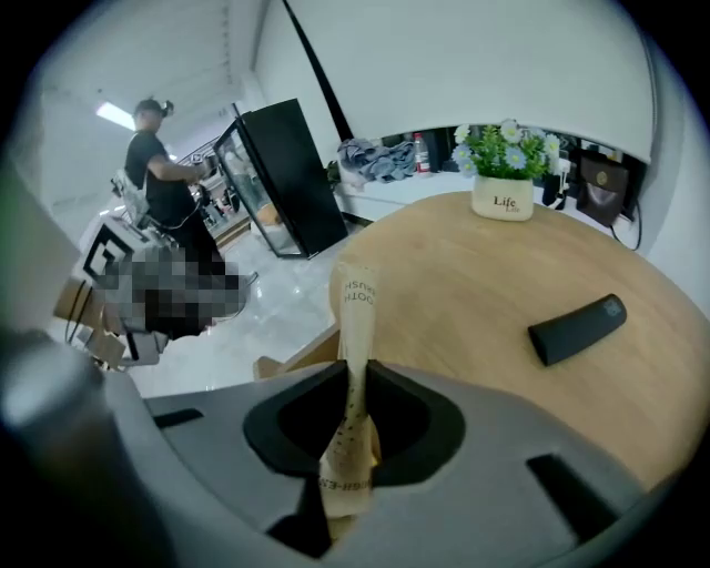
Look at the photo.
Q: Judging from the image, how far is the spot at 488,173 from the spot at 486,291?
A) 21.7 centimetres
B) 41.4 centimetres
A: A)
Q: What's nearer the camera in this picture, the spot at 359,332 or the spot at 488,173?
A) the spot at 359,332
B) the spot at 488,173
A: A)
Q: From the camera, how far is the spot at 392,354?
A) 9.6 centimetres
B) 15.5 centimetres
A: B)
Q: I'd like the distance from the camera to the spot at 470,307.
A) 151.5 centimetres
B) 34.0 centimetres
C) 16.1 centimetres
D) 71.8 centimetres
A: C)
